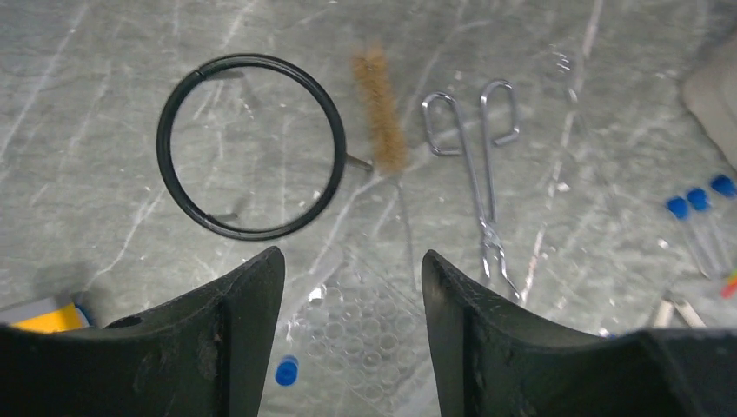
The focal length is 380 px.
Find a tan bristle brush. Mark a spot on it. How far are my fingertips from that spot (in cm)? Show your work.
Where the fingertips would meet: pixel (352, 255), depth ≈ 14.9 cm
Tan bristle brush: pixel (369, 60), depth ≈ 26.3 cm
Ahead = object depth − fingertip depth = 26.3 − 14.9 = 11.4 cm
Right of the fingertips ≈ 0.8 cm
Down from the fingertips ≈ -12.3 cm
Distance = √(ahead² + right² + down²) = √(11.4² + 0.8² + (-12.3)²) = 16.8 cm
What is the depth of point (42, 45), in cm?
26.0
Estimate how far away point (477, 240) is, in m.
0.31
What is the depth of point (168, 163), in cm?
27.5
